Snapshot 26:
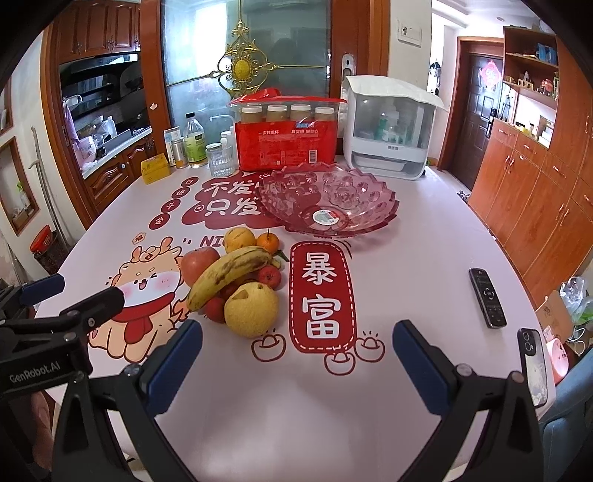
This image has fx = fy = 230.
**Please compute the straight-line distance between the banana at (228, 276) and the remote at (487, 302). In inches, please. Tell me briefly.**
Around 16.8 inches, point to point.

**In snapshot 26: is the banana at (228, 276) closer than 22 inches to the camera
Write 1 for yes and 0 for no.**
1

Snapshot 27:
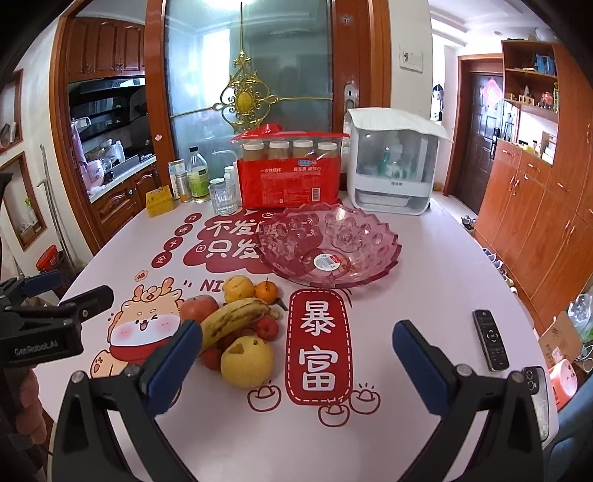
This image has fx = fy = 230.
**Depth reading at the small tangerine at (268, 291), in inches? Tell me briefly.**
Approximately 14.4 inches.

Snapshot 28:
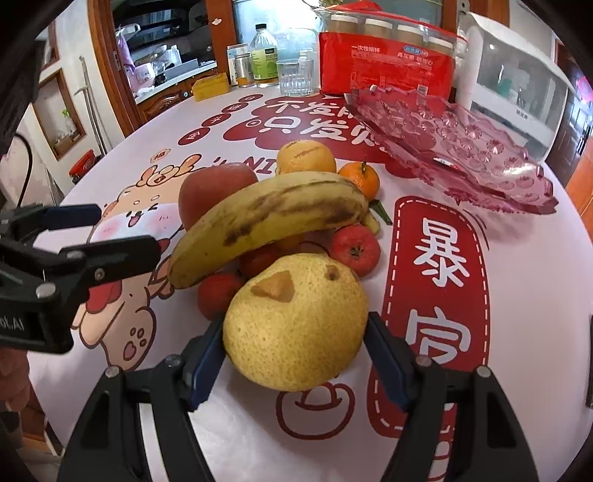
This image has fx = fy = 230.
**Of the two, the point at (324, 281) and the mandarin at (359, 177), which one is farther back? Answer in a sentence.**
It's the mandarin at (359, 177).

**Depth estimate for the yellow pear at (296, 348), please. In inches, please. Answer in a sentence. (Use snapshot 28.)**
It's roughly 3.1 inches from the lens.

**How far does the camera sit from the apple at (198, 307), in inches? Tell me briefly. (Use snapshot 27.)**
Approximately 12.1 inches.

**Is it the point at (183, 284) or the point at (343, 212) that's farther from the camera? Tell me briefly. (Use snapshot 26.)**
Looks like the point at (343, 212).

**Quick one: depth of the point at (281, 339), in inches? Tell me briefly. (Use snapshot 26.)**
Approximately 11.1 inches.

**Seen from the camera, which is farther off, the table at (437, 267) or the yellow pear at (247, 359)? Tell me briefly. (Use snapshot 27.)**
Probably the table.

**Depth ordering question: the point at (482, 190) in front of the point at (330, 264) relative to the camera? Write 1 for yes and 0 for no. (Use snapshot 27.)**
0

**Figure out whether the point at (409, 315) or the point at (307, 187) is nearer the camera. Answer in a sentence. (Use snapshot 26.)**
The point at (409, 315) sits closer.

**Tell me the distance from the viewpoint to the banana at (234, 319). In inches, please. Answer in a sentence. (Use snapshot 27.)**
It's 11.4 inches away.

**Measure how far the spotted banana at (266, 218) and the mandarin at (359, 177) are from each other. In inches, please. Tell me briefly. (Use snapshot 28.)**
roughly 3.8 inches

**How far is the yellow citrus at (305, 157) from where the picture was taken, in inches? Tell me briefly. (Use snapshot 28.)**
Approximately 6.5 inches.

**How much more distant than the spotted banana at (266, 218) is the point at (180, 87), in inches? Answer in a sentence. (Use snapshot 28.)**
I'd say 38.6 inches.

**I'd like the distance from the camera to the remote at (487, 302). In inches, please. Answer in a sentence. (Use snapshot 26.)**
I'd estimate 11.2 inches.

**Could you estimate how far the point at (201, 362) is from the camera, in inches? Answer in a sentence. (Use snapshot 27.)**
I'd estimate 11.3 inches.

